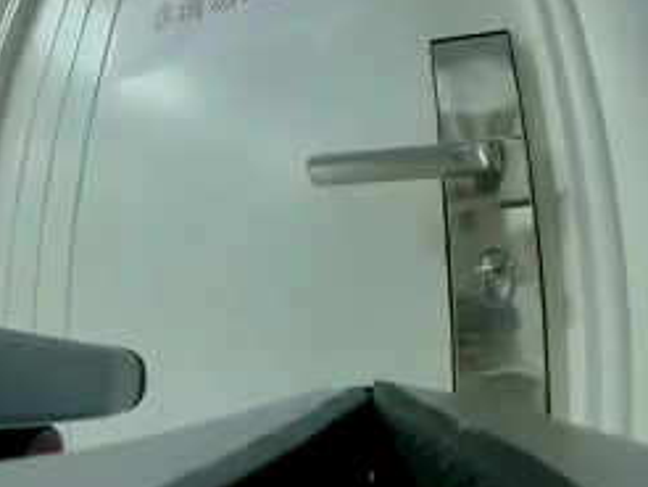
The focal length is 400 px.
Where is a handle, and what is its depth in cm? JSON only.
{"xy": [464, 159], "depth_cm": 25.1}
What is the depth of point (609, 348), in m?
0.227
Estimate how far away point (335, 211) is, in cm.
33.1
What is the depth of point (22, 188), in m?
0.464
